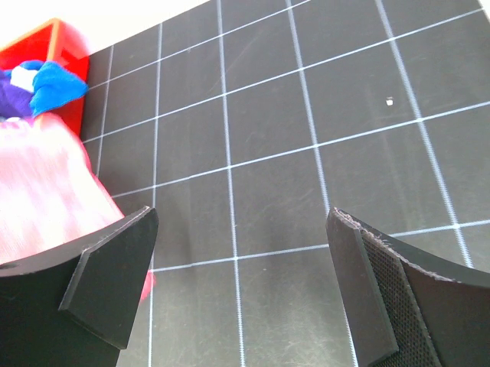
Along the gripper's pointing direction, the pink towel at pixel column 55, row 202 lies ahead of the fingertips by 64 millimetres.
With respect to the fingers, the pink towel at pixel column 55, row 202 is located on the left.
